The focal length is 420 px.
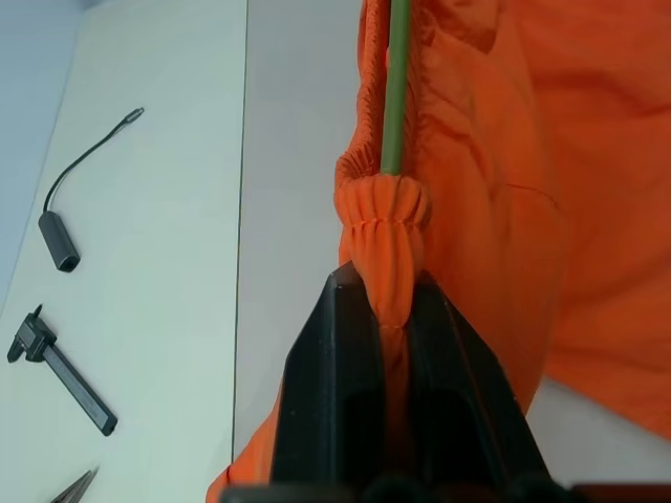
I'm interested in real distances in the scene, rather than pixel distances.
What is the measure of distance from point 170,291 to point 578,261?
1.081 ft

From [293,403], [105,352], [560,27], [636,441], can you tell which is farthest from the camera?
[105,352]

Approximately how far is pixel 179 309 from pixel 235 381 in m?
0.10

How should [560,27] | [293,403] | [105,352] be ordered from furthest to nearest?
[105,352], [560,27], [293,403]

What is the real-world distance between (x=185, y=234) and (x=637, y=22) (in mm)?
385

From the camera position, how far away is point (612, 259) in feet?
0.67

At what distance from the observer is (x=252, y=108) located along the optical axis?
42.0 cm

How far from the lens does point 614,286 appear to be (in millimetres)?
199

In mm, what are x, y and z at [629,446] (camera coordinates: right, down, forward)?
(138, 92, 192)

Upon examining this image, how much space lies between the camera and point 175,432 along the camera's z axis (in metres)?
0.32

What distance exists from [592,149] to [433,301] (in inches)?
8.35

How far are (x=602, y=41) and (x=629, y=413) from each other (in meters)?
0.21

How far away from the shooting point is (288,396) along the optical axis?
2.40 inches

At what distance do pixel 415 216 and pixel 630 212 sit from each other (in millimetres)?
190

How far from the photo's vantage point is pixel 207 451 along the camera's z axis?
299mm

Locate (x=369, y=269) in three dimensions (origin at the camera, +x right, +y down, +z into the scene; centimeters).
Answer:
(0.6, 0.3, 7.4)

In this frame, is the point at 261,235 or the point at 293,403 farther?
the point at 261,235

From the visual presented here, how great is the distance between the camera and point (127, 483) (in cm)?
32.5

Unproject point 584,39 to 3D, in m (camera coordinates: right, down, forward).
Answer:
(0.153, -0.132, 0.252)

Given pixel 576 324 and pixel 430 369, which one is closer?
pixel 430 369

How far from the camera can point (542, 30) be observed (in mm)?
266

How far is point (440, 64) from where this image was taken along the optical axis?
130 millimetres

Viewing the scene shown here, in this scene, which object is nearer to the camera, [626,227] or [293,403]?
[293,403]
